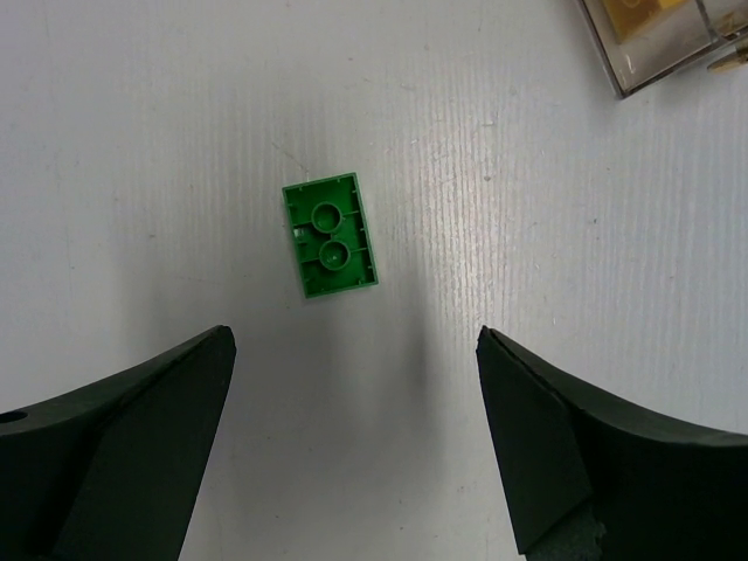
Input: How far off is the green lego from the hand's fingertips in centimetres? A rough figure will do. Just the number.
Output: 7
